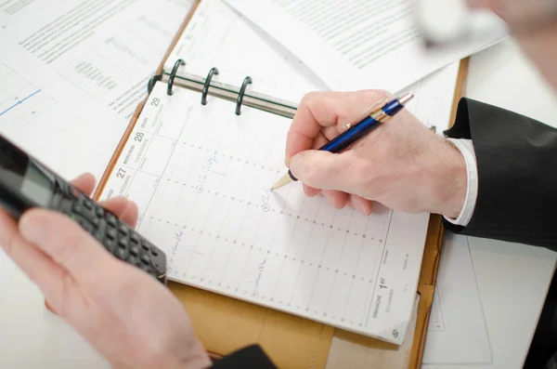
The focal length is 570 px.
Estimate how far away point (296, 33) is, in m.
0.493
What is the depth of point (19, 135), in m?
0.446
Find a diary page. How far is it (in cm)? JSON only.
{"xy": [257, 222], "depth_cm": 40.1}
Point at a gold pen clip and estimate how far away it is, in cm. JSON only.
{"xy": [372, 112], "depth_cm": 36.3}
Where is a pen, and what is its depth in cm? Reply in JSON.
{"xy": [355, 131], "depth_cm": 37.4}
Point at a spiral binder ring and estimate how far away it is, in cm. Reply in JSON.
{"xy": [241, 94], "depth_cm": 43.8}
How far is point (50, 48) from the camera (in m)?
0.487
